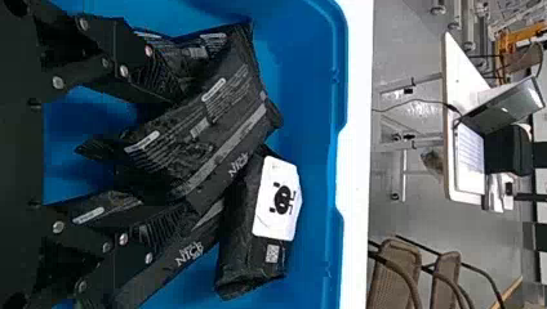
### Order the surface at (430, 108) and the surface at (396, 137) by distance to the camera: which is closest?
The surface at (396, 137).

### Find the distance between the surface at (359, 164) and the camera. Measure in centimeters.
Roughly 42.6 cm.

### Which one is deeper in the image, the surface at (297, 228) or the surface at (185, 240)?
The surface at (297, 228).

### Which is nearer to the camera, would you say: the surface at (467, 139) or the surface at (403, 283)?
The surface at (467, 139).

